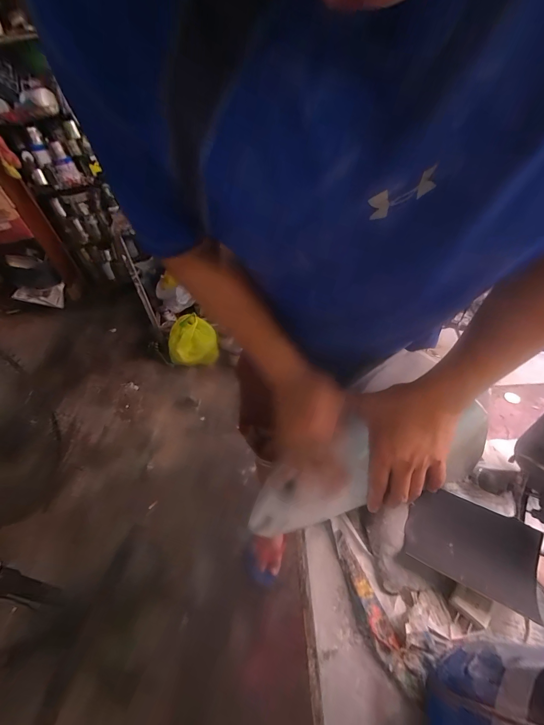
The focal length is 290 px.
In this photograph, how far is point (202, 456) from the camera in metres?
1.291

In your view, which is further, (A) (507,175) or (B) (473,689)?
(B) (473,689)

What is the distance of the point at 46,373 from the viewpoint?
1.646 metres

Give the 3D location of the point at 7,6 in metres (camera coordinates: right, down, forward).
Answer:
(-1.115, -1.503, 1.242)

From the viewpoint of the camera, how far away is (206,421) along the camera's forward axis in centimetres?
141.5

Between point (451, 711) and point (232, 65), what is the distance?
0.531 metres

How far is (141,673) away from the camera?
2.693ft

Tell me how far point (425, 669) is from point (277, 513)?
21.2cm

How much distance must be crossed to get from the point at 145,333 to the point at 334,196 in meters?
1.859

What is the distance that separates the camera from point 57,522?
1.086 metres

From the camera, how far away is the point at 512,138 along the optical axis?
0.153m

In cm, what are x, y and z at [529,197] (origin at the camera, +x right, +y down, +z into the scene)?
(15.3, -9.8, 17.6)

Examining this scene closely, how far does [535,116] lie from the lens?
14.5 centimetres

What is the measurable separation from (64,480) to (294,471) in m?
1.233

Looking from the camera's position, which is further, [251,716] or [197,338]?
[197,338]

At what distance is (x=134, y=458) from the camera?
125.1 centimetres

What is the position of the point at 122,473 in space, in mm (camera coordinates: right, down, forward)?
(-604, 451, 1193)

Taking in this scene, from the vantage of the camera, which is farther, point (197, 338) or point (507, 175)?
point (197, 338)

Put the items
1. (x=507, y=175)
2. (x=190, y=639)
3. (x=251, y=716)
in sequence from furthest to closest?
(x=190, y=639) → (x=251, y=716) → (x=507, y=175)

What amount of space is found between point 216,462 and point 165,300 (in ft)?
3.125

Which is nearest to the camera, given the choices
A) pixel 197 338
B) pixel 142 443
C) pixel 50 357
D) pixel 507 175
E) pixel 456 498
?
pixel 507 175

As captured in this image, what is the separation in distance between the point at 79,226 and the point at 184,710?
7.348ft

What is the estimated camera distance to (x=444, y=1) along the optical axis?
12.4cm
